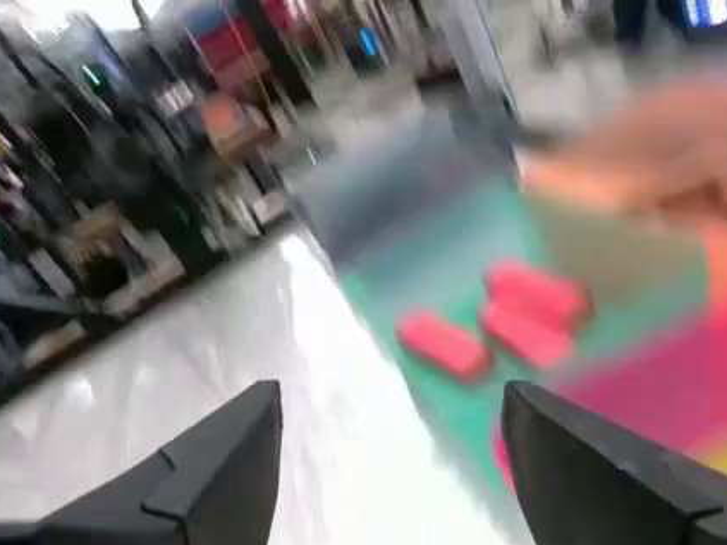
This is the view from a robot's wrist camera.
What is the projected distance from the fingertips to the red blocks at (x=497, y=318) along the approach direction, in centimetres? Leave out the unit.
20.8
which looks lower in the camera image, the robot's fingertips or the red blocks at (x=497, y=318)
the robot's fingertips
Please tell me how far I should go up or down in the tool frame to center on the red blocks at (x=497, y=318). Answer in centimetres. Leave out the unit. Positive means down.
6.4
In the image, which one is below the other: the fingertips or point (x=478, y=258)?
the fingertips
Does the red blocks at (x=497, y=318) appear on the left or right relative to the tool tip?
right
